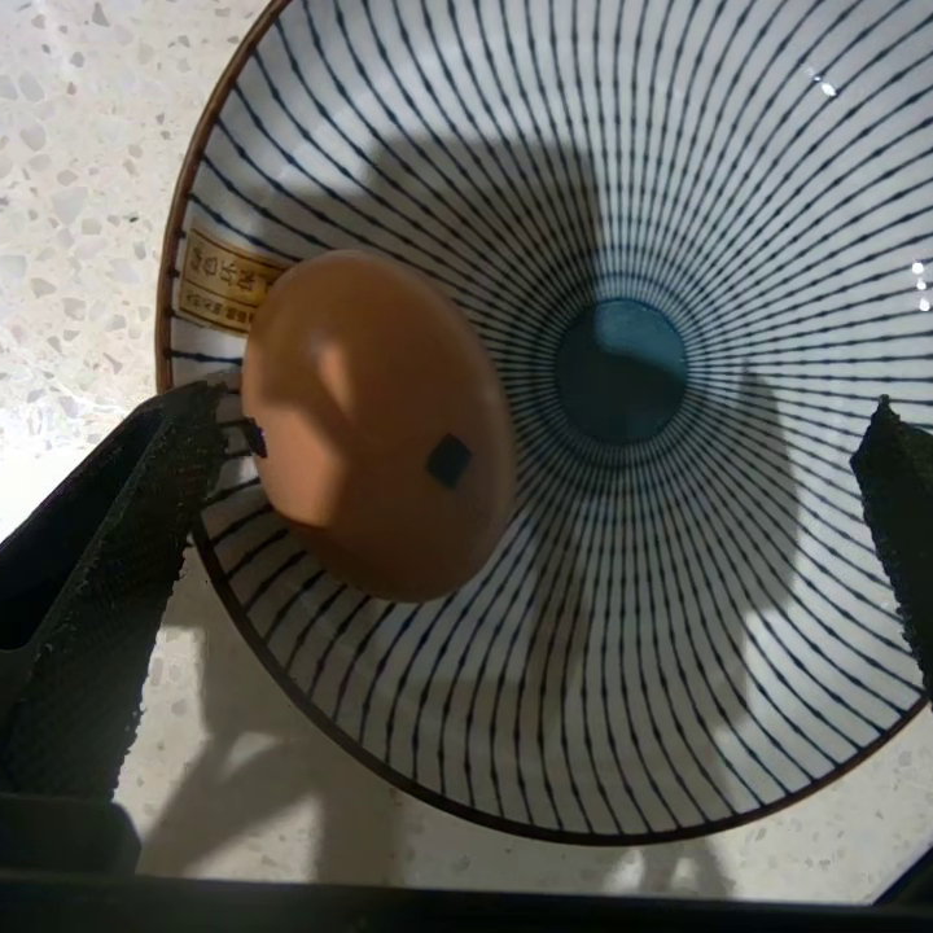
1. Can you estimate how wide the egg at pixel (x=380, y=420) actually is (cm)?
approx. 3.7 cm
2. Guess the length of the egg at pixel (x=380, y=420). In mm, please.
approx. 55 mm
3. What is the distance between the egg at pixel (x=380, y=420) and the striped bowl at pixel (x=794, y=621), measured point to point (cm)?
approx. 11.2 cm
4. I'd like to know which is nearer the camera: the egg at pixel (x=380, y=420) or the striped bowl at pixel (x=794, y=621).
the egg
